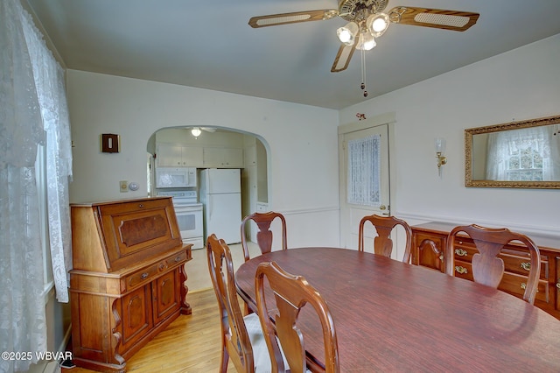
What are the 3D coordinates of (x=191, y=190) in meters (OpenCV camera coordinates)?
(-1.88, 0.08, 5.48)

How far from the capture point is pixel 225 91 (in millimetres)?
3207

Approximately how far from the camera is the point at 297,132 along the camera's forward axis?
3773 millimetres

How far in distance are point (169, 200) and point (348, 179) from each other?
8.49 feet

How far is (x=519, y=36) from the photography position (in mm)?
2072

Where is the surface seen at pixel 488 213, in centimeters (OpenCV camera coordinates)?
(200, 26, 248)

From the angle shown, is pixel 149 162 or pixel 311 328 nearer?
pixel 311 328

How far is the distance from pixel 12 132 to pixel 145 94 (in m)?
1.97

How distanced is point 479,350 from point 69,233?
2.43 m

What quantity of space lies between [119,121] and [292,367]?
9.17 feet

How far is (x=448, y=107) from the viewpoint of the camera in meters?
2.77

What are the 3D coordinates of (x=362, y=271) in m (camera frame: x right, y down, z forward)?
(0.51, 0.52, 1.59)

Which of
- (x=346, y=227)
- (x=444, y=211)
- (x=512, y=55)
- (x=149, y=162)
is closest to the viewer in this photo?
(x=512, y=55)

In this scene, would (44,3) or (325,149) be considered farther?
(325,149)

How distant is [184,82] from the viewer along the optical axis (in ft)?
9.52

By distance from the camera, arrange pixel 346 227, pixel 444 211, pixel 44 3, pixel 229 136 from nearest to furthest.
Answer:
1. pixel 44 3
2. pixel 444 211
3. pixel 346 227
4. pixel 229 136

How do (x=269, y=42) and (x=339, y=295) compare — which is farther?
(x=269, y=42)

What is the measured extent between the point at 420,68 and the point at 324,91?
107 cm

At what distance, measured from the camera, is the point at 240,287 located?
4.70 ft

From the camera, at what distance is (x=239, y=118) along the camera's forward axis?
3.33 meters

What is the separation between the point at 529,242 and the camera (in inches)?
50.9

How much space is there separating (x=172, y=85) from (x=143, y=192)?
1244 millimetres

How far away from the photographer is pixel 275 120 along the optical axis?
3594mm
